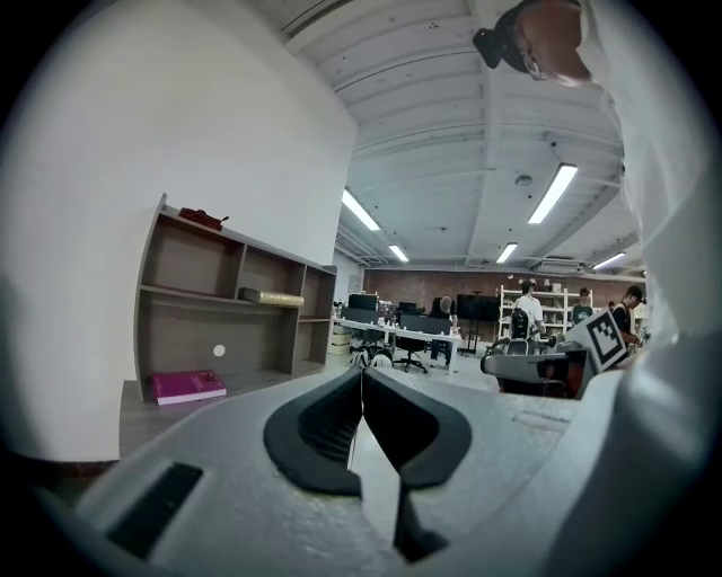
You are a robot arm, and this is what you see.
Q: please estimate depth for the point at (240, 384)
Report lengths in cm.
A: 55.0 cm
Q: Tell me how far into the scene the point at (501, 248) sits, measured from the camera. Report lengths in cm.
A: 355.8 cm
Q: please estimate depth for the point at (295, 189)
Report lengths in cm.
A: 85.3 cm
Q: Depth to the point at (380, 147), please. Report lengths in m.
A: 1.639 m
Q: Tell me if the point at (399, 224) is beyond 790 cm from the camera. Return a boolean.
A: false
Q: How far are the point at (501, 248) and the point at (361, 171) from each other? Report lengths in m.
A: 3.886 m
